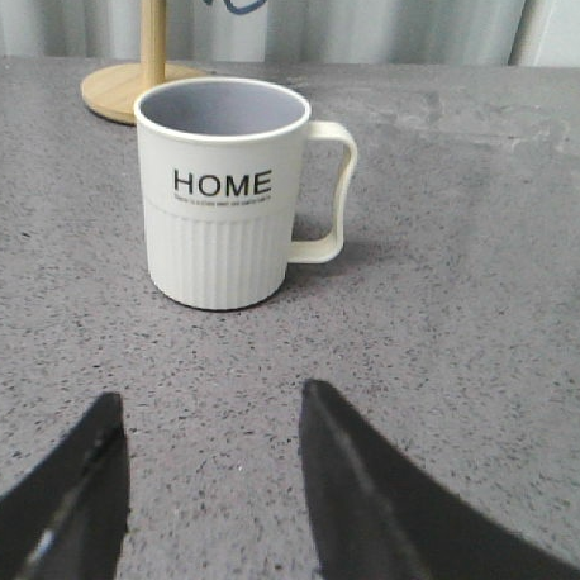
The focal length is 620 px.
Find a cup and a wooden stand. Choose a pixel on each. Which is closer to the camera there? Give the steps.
Cup: pixel (222, 139), depth ≈ 26.5 cm
Wooden stand: pixel (112, 89), depth ≈ 55.1 cm
Comparison: 26.5 < 55.1
Closer to the camera: cup
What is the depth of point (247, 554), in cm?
21.6
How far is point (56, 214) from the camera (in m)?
0.40
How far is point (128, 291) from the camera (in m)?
0.34
